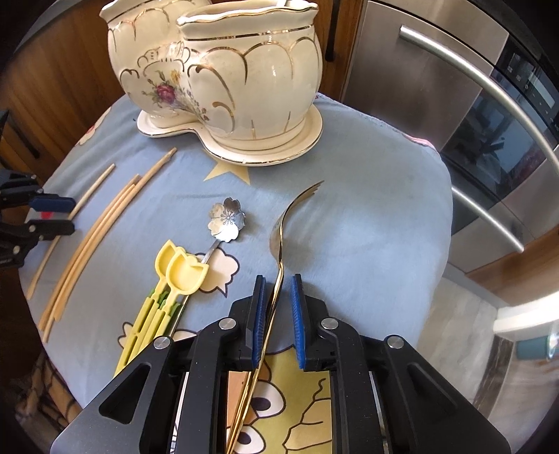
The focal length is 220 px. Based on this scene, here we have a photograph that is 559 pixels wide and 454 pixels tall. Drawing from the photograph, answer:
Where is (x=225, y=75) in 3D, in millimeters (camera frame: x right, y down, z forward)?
(-26, -76, 82)

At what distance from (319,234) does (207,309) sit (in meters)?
0.087

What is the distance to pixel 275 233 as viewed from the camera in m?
0.141

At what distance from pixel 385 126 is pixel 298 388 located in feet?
0.777

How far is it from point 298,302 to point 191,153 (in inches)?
5.94

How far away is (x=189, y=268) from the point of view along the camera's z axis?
12.4 cm

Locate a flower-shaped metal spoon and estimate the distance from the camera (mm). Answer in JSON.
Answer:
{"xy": [226, 219], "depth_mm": 138}

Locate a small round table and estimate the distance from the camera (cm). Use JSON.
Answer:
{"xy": [384, 217], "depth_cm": 14.6}

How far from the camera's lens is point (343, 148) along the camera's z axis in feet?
0.552

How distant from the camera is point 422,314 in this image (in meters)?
0.119

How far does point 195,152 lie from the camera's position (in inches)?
6.63

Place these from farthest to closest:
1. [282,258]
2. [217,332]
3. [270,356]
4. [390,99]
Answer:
1. [390,99]
2. [282,258]
3. [270,356]
4. [217,332]

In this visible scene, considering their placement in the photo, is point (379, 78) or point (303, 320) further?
point (379, 78)

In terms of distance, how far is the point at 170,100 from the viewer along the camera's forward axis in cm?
12.3

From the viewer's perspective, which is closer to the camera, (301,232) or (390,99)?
(301,232)

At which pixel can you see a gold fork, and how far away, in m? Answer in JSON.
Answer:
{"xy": [279, 240], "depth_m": 0.139}

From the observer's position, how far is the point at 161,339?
0.064 m

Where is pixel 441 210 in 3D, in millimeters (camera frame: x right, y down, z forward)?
(142, -18, 151)

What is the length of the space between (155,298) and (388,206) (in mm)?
178

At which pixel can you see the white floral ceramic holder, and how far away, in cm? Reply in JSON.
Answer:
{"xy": [223, 70], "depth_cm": 8.0}

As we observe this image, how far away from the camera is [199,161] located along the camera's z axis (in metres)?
0.165
